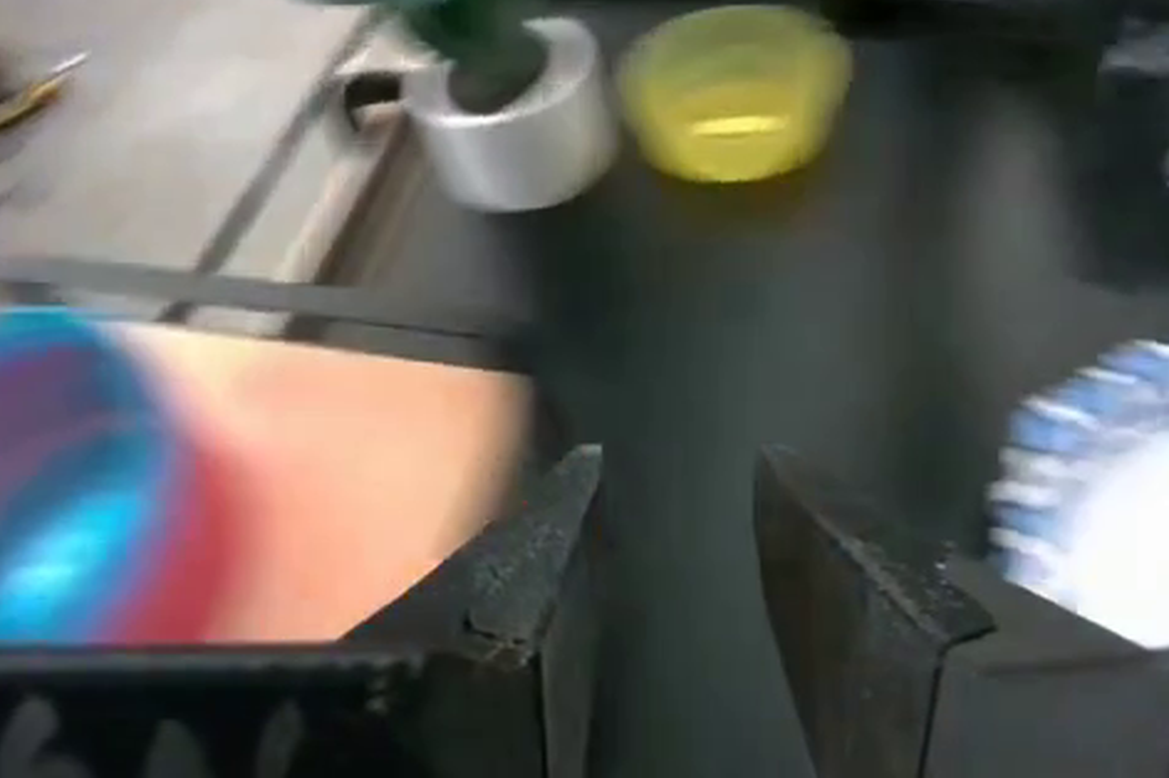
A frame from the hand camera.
1. width of the bowl seen at (736, 70) (inches)? Tell me briefly.
Just about 5.6 inches.
